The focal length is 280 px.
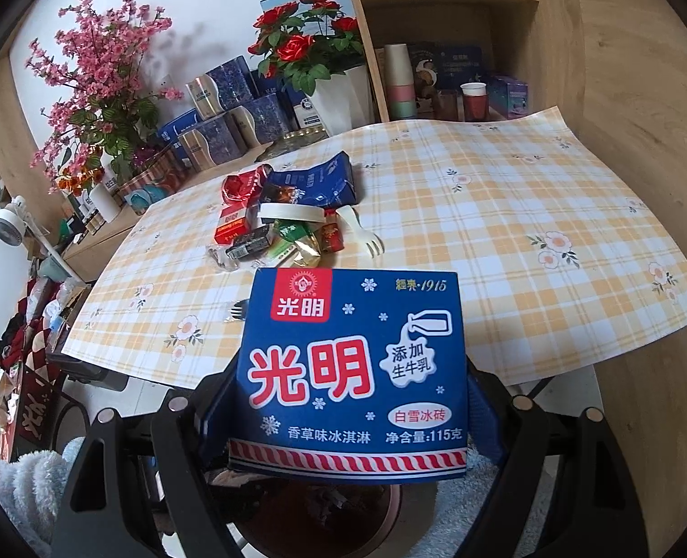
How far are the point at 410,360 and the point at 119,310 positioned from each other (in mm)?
545

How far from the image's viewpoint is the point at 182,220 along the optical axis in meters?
0.553

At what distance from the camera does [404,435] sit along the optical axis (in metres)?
0.080

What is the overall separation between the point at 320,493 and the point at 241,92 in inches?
41.54

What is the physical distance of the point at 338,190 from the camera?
38.1 cm

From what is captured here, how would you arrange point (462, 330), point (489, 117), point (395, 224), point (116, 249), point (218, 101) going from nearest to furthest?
point (462, 330) < point (395, 224) < point (489, 117) < point (218, 101) < point (116, 249)

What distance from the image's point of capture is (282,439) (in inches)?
3.15

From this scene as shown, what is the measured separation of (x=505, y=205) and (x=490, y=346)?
0.214m

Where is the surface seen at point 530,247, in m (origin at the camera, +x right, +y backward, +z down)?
(0.217, -0.270, -0.036)

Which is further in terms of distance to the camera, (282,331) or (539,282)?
(539,282)

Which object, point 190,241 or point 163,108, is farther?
point 163,108

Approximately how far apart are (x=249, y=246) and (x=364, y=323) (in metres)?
0.288

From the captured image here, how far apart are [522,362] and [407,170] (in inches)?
13.93

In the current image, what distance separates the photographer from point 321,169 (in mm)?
474

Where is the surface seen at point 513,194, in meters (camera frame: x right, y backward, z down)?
(0.247, -0.337, -0.122)

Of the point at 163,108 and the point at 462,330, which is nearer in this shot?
the point at 462,330

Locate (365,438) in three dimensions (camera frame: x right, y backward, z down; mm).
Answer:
(7, -80, 52)

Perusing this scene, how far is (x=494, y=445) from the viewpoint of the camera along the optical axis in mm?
61

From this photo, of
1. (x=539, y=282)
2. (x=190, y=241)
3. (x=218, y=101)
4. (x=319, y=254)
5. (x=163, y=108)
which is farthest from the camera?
(x=163, y=108)

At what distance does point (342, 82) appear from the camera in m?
0.515

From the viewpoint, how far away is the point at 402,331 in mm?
98

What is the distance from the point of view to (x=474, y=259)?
282mm

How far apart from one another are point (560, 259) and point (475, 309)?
5.13 inches
